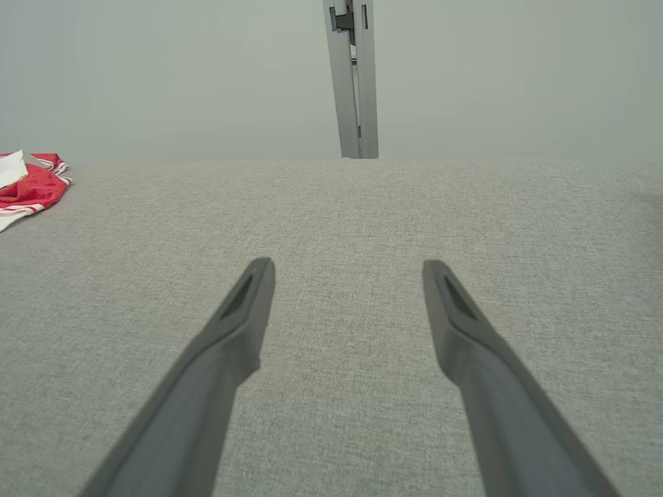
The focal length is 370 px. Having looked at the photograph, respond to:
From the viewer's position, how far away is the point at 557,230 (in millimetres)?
271

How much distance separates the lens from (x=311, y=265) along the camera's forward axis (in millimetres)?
268

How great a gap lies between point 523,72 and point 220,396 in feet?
2.27

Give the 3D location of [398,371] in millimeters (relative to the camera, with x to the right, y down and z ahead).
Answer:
(35, 64, 197)

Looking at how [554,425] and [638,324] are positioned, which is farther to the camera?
[638,324]

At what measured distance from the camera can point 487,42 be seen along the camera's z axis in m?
0.58

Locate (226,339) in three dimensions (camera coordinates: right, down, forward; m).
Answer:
(-0.022, 0.019, 0.079)

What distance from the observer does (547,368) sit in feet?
0.61

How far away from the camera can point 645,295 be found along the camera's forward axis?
0.22 meters

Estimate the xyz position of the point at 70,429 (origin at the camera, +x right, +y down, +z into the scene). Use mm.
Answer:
(-138, 96, 198)

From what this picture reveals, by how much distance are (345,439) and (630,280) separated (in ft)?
0.64

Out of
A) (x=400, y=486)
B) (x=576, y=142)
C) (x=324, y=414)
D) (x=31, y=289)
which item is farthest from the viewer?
(x=576, y=142)

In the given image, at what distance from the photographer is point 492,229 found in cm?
27.9

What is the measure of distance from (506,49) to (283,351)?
1.974ft

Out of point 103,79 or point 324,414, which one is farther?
point 103,79

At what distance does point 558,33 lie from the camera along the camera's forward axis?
21.59 inches

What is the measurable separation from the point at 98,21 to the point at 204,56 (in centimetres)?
21.9

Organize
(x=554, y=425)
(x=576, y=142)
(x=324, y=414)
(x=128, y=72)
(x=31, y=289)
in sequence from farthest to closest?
1. (x=128, y=72)
2. (x=576, y=142)
3. (x=31, y=289)
4. (x=324, y=414)
5. (x=554, y=425)

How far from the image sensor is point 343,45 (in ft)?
2.06

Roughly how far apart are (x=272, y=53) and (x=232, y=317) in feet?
2.24

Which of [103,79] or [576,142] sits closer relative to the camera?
[576,142]

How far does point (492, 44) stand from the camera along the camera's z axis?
1.893ft

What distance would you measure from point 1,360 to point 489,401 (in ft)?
0.99
